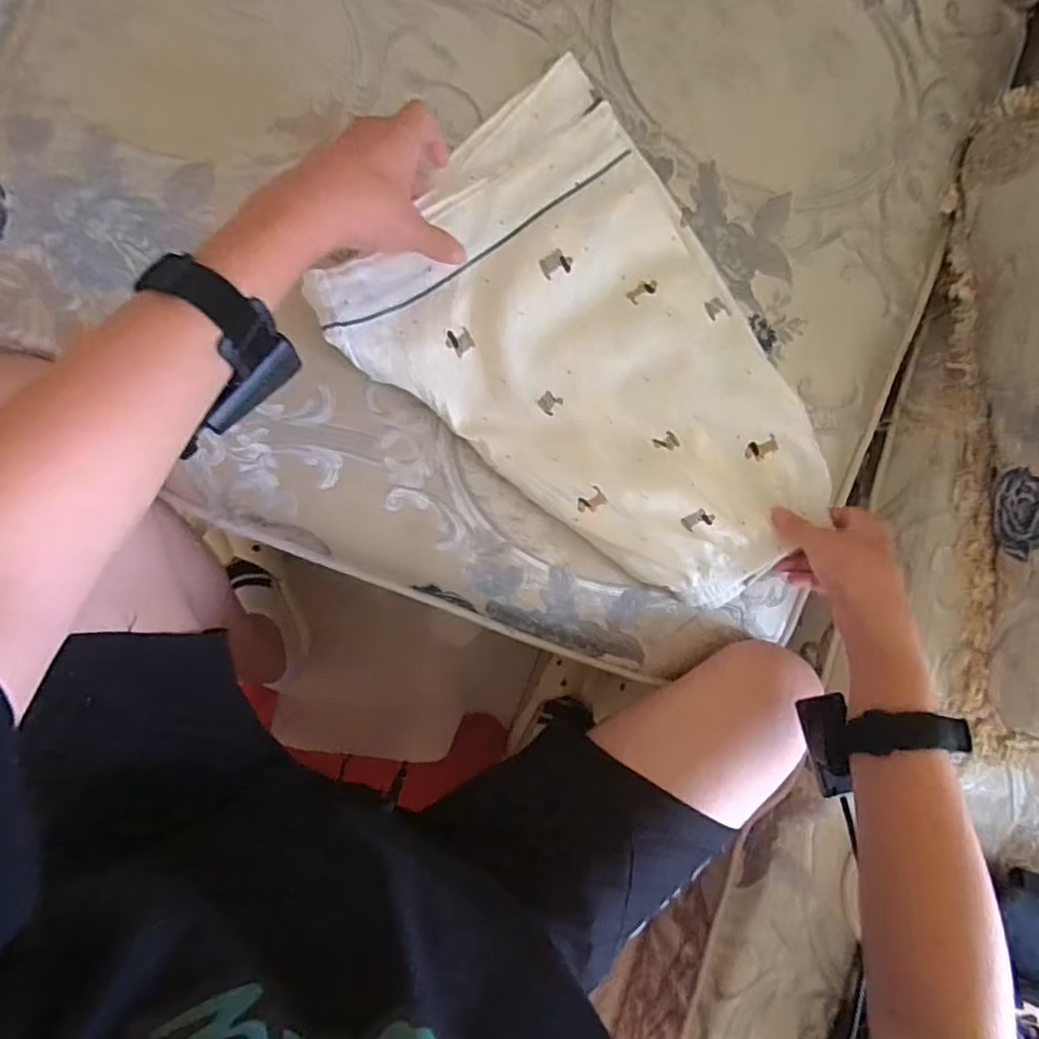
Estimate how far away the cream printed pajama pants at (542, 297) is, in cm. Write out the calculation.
Opposite edges: (437, 175), (778, 561)
Real size ~ 39.5 cm
Size in the image = sqrt((778 - 437)**2 + (561 - 175)**2) = 515 px
Focal length ~ 620 px
Distance = focal length * real size / size in the image = 620 * 39.5 / 515 = 47.6 cm
